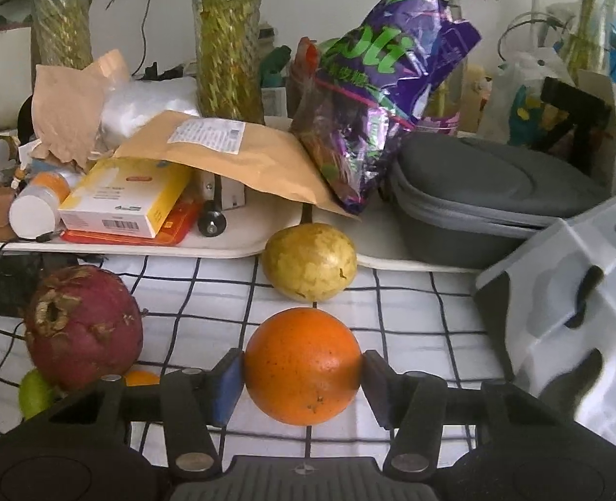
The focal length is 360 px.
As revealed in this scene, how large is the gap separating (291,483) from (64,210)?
1.124 ft

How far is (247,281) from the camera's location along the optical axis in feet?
0.896

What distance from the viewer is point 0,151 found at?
610 mm

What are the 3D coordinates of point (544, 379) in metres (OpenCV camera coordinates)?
(0.138, 0.073, 0.170)

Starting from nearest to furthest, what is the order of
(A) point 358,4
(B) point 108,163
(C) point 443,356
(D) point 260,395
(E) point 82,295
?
(D) point 260,395, (E) point 82,295, (C) point 443,356, (B) point 108,163, (A) point 358,4

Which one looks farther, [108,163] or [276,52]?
[276,52]

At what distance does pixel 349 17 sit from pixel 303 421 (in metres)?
0.859

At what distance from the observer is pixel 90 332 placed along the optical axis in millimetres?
161

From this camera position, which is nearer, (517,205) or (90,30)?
(517,205)

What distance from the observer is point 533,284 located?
204 millimetres

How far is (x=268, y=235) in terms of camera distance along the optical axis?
0.306 m

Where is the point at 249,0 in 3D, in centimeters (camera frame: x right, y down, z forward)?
(-5.8, -25.4, 30.5)

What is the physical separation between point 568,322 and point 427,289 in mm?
114

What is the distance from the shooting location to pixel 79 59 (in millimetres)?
354

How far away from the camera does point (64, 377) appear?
15.7 cm

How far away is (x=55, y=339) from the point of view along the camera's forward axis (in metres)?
0.151

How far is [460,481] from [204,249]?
260mm

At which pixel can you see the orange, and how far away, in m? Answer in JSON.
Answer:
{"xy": [303, 366], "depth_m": 0.124}
